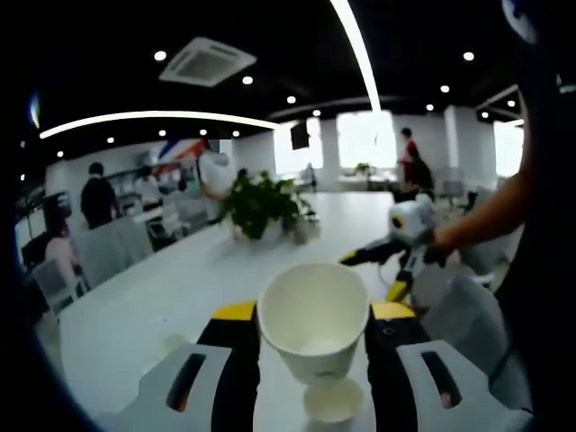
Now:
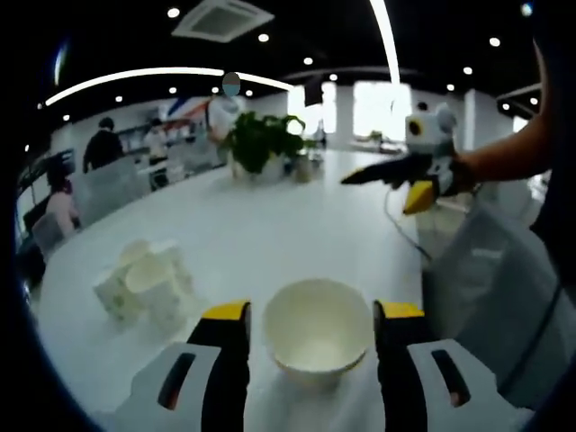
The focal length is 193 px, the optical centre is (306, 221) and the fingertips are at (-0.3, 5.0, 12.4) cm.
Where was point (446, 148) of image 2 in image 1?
[424, 237]
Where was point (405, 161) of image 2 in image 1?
[389, 244]
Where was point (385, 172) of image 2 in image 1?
[372, 254]
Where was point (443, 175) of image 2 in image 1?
[417, 270]
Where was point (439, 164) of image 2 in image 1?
[416, 255]
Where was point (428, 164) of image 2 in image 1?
[407, 256]
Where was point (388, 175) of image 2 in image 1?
[374, 256]
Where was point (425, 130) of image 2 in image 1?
[405, 224]
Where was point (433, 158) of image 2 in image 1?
[411, 249]
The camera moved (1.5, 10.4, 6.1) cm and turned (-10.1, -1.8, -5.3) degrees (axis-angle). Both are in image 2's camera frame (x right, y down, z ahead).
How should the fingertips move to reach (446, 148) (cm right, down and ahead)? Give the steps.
In image 1: (424, 237)
Lens distortion: too large to triangulate
Estimated depth ≈ 20.4 cm
Right of the camera ≈ 19.7 cm
Down from the camera ≈ -10.3 cm
Offset = (right, down, depth) - fingertips = (19.7, -10.3, 20.4) - (-0.3, 5.0, 12.4) = (20.0, -15.3, 8.0) cm
Between the fingers? no
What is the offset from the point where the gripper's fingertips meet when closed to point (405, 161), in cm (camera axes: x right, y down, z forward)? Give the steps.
In image 1: (389, 244)
Lens distortion: too large to triangulate
Estimated depth ≈ 27.5 cm
Right of the camera ≈ 16.1 cm
Down from the camera ≈ -9.8 cm
Offset = (right, down, depth) - fingertips = (16.1, -9.8, 27.5) - (-0.3, 5.0, 12.4) = (16.4, -14.8, 15.1) cm
Between the fingers? no
